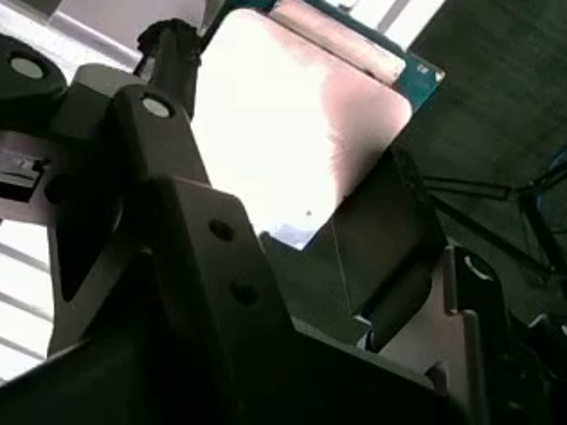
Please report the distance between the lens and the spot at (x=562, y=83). 1.32 m
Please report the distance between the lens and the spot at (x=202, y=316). 0.08 m
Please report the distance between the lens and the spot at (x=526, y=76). 1.31 m
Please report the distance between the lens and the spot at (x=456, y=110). 1.35 m
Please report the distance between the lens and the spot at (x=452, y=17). 1.23 m
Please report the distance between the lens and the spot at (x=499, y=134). 1.39 m
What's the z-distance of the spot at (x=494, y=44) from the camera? 1.27 m
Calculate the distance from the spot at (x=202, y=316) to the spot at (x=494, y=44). 1.29 m
